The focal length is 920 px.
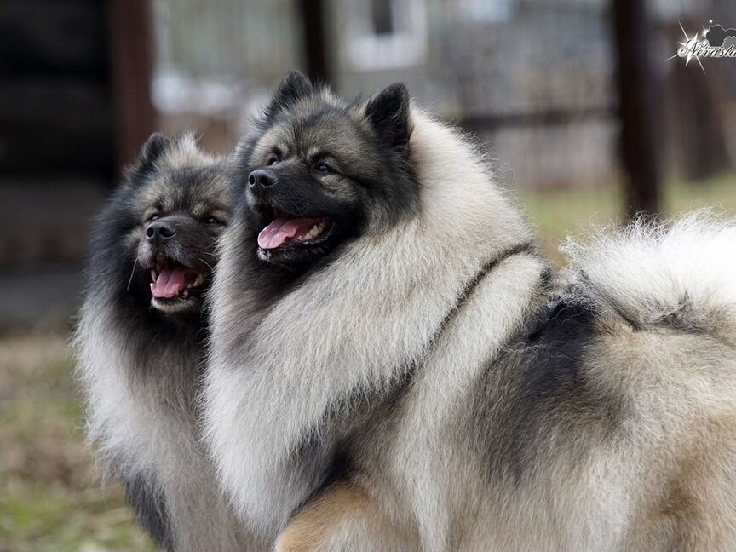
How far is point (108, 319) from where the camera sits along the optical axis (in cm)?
365

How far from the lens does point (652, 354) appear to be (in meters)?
2.80

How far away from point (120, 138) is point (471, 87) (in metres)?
3.08

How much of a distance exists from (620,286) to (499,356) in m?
0.45

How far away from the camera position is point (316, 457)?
300 centimetres

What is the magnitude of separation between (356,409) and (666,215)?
4565 mm

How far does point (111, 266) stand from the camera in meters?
3.61

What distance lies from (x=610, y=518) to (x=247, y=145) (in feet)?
5.93

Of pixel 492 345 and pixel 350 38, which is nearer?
pixel 492 345

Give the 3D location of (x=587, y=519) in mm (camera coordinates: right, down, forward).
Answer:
(655, 726, 2742)

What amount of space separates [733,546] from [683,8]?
27.9 ft

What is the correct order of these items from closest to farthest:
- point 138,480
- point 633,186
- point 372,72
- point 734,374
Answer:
1. point 734,374
2. point 138,480
3. point 633,186
4. point 372,72

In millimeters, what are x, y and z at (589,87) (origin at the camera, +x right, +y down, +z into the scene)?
(1867, -1587, 7730)

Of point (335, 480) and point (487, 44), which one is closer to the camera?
point (335, 480)

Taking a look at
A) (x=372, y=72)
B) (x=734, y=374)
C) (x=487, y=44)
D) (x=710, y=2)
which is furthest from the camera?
(x=372, y=72)

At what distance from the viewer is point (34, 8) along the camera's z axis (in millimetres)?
8094

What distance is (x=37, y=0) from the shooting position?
8094 millimetres

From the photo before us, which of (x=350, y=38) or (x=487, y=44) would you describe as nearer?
(x=487, y=44)

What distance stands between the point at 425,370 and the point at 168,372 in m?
1.15

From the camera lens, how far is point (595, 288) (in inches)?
118

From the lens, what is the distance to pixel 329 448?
2.97m

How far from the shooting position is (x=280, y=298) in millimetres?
3180

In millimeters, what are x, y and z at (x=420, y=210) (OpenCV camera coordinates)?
(176, -218, 3078)
